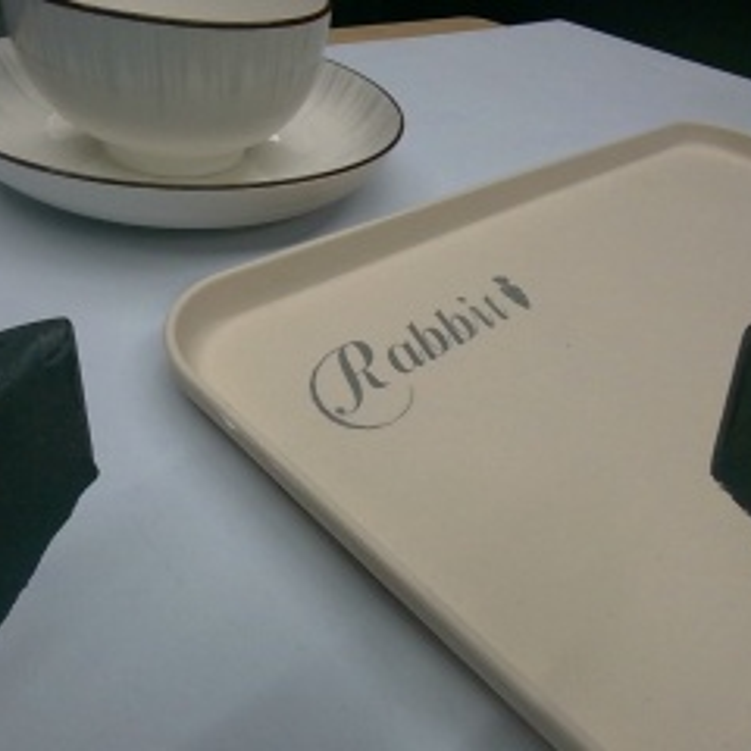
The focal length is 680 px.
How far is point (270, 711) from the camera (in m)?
0.115
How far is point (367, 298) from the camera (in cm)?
22.0
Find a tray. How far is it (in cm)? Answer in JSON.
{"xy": [627, 392], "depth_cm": 19.9}
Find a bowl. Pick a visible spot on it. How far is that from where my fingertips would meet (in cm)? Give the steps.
Where the fingertips would meet: at (415, 414), depth: about 11.2 cm
Bowl: at (167, 79), depth: about 20.9 cm
Forward = object depth - fingertip depth = 20.9 - 11.2 = 9.7 cm
Right of the fingertips: about -6.7 cm
Down from the fingertips: about -9.8 cm
Distance = sqrt(forward^2 + right^2 + down^2) = sqrt(9.7^2 + (-6.7)^2 + (-9.8)^2) = 15.3 cm
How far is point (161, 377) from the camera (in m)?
0.179
